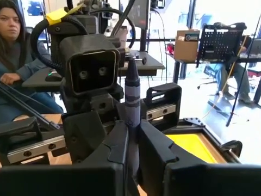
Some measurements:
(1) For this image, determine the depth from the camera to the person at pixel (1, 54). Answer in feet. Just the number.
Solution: 3.5
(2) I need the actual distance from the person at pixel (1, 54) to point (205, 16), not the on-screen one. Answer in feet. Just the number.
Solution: 11.1
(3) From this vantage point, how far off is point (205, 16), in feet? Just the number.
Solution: 11.0
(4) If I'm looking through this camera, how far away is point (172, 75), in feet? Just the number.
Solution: 9.9
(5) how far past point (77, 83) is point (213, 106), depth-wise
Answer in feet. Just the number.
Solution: 8.8
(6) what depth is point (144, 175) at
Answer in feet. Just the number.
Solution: 0.3
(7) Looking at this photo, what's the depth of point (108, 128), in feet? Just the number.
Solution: 0.6
